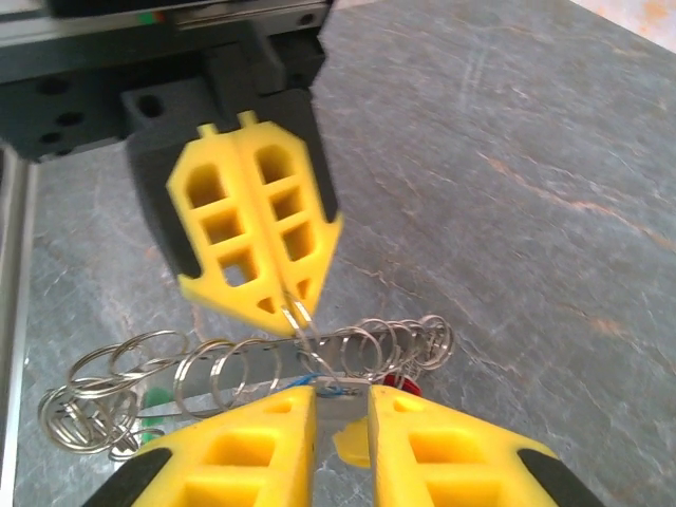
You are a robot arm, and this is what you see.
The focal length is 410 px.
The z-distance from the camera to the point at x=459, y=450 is 0.071 metres.
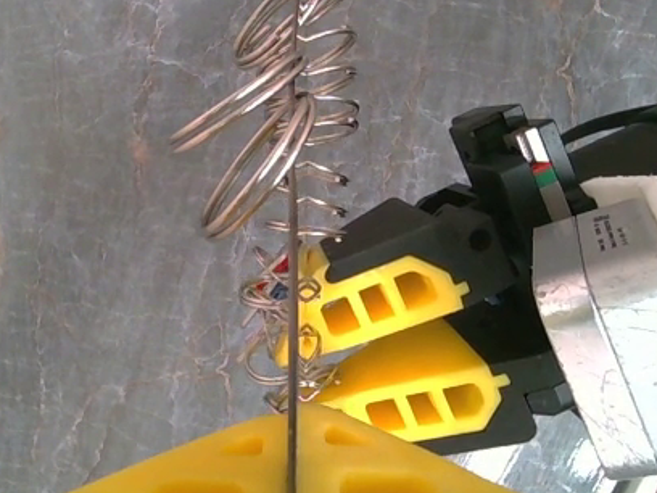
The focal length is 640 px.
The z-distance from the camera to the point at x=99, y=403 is 0.409 metres.
